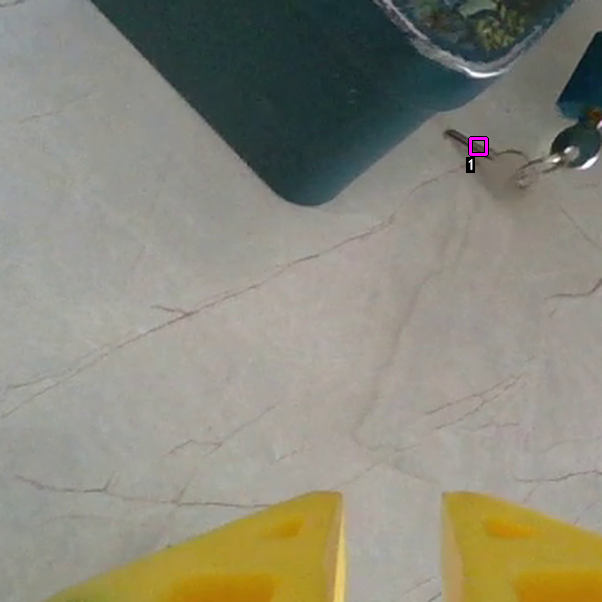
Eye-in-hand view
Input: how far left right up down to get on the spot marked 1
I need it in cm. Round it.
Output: Right: 3 centimetres, up: 1 centimetre.
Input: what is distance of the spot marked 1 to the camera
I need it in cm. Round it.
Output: 21 centimetres.
